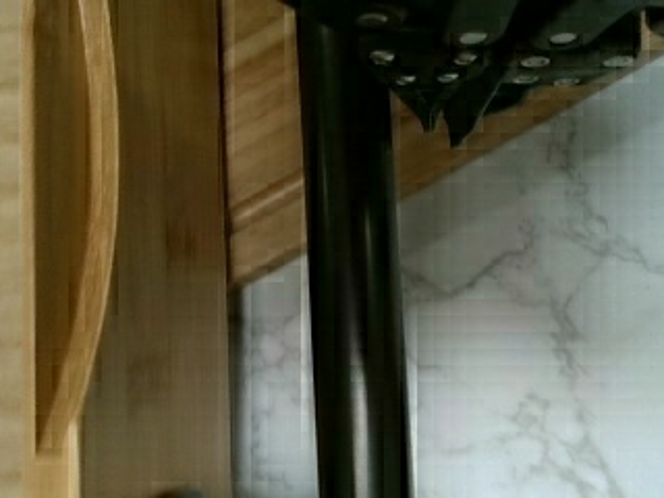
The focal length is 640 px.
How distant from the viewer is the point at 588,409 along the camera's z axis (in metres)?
0.22

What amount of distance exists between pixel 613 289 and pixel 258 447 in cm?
13.6

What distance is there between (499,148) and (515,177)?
12mm

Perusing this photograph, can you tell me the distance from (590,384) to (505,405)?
29mm

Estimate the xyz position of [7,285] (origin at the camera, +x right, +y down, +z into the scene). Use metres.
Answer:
(-0.112, 0.013, 0.219)

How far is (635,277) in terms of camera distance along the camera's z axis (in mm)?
220

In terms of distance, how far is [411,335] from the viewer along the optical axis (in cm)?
22.9

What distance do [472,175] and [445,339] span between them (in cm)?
5.9

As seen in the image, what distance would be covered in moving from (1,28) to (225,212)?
106mm

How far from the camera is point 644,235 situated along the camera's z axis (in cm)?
22.1

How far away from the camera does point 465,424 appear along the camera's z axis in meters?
0.22

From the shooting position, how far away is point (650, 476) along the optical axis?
0.21 m

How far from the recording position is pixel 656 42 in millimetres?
224

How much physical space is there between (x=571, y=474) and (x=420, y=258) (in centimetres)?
8.8

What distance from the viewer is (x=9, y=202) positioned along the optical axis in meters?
0.22

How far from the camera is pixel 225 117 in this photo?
0.747 feet

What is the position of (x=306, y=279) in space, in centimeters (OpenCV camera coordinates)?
(-1.0, 1.1, 23.6)

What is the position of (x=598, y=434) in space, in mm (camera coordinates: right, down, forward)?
(89, 62, 217)
